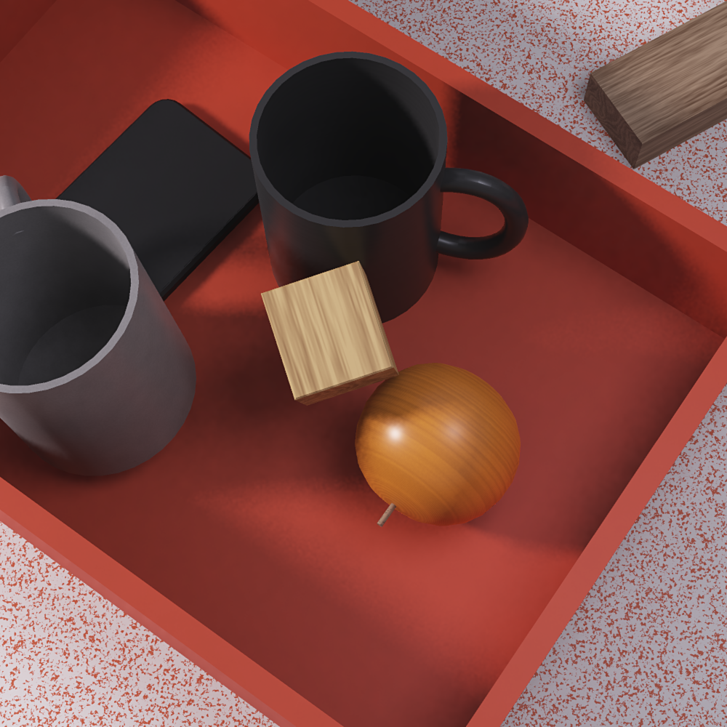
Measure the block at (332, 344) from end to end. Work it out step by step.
Real size: about 4.8 cm
Opposite edges: (310, 277), (348, 391)
Apparent size = sqrt((348 - 310)^2 + (391 - 277)^2) = 120 px
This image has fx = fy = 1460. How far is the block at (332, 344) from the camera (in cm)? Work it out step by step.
Depth = focal length * real size / apparent size = 1460 * 4.8 / 120 = 58.4 cm
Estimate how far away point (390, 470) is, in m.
0.575
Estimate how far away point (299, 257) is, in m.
0.598
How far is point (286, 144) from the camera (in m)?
0.622
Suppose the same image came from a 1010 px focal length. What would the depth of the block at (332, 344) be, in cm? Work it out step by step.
Depth = focal length * real size / apparent size = 1010 * 4.8 / 120 = 40.4 cm
